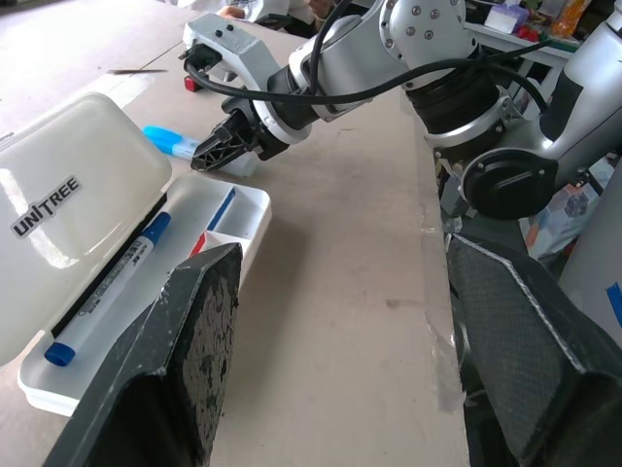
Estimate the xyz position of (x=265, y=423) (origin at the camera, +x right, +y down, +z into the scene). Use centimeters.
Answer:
(-2.4, 10.2, 20.4)

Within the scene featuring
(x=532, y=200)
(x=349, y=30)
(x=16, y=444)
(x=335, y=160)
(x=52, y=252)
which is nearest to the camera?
(x=16, y=444)

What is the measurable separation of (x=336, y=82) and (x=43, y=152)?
189mm

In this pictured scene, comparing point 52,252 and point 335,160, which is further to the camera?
point 335,160

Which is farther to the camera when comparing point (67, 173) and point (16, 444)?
point (67, 173)

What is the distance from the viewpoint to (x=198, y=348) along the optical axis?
6.7 centimetres

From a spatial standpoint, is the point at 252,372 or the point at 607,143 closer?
the point at 252,372

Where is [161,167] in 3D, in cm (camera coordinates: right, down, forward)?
(-11.8, -5.2, 30.2)

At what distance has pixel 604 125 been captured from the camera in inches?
10.08

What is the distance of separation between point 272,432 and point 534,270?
174 mm

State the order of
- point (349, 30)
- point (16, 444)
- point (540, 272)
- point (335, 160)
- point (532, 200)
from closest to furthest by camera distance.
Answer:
1. point (540, 272)
2. point (16, 444)
3. point (349, 30)
4. point (532, 200)
5. point (335, 160)

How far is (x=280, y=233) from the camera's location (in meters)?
0.31

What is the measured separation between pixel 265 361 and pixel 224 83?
24.6 centimetres

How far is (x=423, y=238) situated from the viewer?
1.115 ft

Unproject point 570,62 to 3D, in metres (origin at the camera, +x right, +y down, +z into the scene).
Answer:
(0.186, -0.123, 0.271)

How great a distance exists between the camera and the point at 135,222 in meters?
0.27

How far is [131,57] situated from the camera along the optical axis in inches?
19.13

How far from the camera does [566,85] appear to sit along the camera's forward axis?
0.27 m

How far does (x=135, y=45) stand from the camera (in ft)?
1.68

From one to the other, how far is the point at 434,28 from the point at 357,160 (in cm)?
18.3

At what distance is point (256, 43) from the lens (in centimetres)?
28.6

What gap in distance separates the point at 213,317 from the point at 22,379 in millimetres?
179

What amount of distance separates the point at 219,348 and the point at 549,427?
0.06 m
